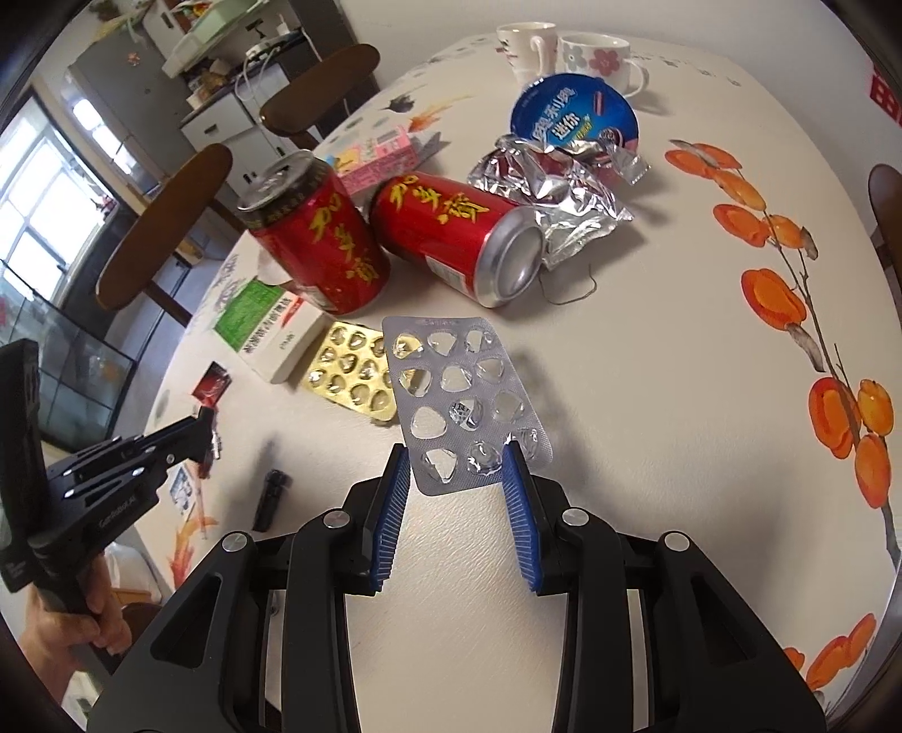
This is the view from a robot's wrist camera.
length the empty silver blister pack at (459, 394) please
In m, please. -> 0.072 metres.
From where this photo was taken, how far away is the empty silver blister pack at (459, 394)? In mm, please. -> 135 millimetres.
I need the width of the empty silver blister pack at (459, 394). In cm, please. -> 5.1 centimetres.
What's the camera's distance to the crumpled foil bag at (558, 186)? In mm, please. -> 218 millimetres.
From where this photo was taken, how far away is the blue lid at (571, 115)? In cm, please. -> 19.6 centimetres.
